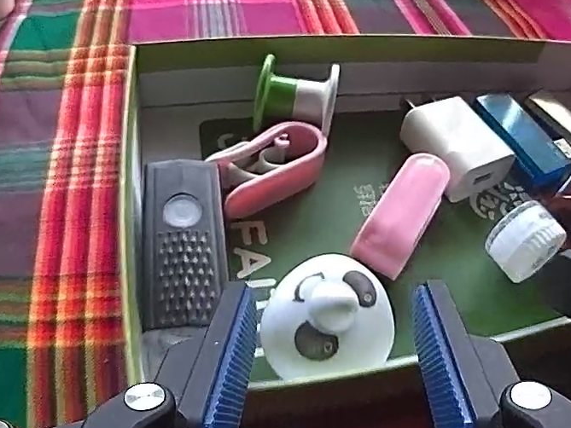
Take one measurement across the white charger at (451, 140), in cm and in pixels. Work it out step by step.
Real size ≈ 4.5 cm
Edge pixels: (422, 104), (489, 188)
Apparent size = √((489 − 422)² + (188 − 104)²) = 107 px
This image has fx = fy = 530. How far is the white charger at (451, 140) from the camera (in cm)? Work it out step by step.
Distance = focal length × real size ÷ apparent size = 530 × 4.5 ÷ 107 = 22.3 cm
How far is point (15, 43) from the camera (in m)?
0.243
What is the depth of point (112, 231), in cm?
18.0
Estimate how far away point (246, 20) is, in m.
0.286
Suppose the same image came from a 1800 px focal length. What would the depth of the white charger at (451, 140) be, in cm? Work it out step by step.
Distance = focal length × real size ÷ apparent size = 1800 × 4.5 ÷ 107 = 75.7 cm
